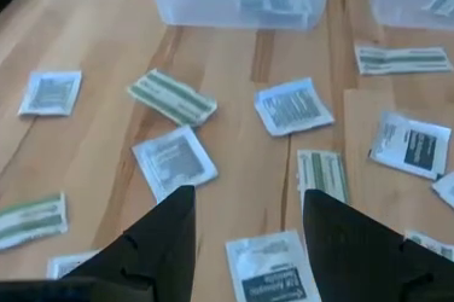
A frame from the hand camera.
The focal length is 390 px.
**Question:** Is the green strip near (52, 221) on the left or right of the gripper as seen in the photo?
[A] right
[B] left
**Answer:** [B]

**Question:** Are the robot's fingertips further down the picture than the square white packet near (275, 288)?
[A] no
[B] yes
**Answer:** [A]

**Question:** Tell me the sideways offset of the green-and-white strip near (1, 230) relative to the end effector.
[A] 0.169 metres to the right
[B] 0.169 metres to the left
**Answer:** [B]

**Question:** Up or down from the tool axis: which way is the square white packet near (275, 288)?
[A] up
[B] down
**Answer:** [B]

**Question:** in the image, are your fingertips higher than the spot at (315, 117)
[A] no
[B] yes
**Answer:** [A]

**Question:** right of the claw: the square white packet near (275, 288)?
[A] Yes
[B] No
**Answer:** [A]

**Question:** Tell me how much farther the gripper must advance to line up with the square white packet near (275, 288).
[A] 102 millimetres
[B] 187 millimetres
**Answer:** [A]

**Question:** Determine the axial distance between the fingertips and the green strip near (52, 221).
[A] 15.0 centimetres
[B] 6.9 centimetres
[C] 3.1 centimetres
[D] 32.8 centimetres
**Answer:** [A]

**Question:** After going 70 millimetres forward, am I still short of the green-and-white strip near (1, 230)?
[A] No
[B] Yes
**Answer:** [B]

